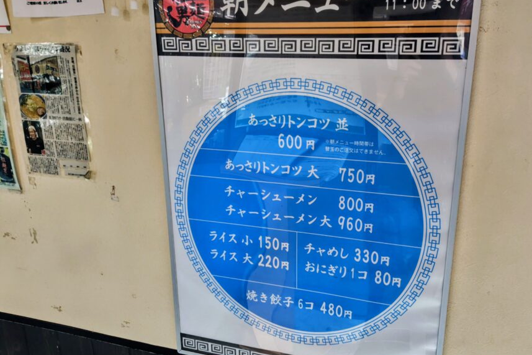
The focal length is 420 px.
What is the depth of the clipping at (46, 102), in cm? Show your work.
Endpoints: (42, 43), (59, 175)
Actual size: about 30.1 cm
Apparent size = sqrt((59 - 42)^2 + (175 - 43)^2) = 133 px
Depth = focal length * actual size / apparent size = 420 * 30.1 / 133 = 95.1 cm
